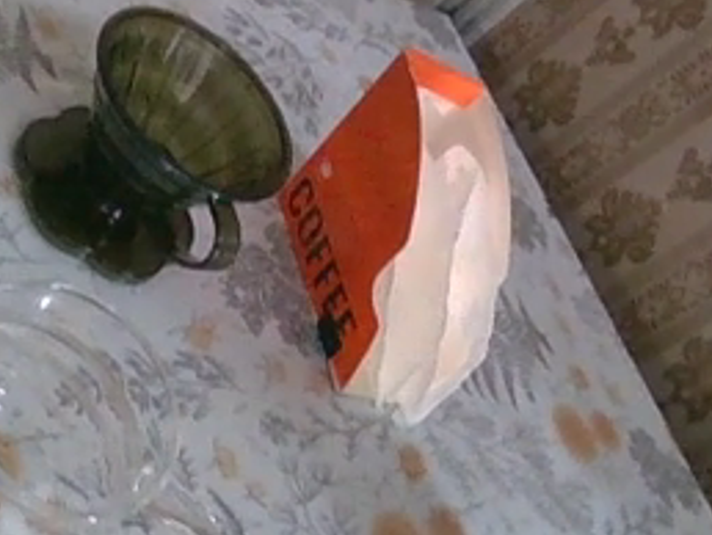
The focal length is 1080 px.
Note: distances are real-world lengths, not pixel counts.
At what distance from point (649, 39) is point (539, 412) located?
37.4 cm

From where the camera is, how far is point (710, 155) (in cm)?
87.1

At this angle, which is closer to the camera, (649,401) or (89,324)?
(89,324)

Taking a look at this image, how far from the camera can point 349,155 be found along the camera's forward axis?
0.57 m

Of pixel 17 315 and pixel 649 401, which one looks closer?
pixel 17 315

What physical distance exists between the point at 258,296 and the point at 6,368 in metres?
0.17

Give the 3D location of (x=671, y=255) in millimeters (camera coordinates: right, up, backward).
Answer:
(253, 12, -889)

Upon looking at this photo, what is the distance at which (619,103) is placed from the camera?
3.029ft

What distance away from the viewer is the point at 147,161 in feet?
1.44

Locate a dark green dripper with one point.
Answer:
(166, 125)

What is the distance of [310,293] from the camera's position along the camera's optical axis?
583mm

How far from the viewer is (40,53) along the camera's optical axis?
53.7 centimetres

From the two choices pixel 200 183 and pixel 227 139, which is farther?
pixel 227 139

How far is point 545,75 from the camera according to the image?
97.3cm

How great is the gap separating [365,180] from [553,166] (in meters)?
0.45

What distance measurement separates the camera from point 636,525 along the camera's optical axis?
707 millimetres

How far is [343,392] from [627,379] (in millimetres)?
320

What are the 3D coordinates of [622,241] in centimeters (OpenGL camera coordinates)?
(22.0, 2.3, -91.7)
